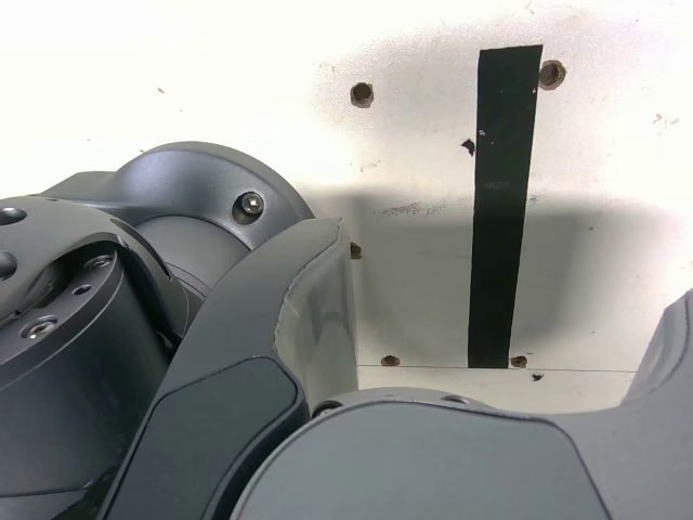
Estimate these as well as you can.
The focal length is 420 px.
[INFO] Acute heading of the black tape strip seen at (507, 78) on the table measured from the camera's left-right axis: 83 degrees
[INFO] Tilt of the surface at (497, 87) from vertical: 90 degrees
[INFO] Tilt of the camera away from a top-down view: 34 degrees
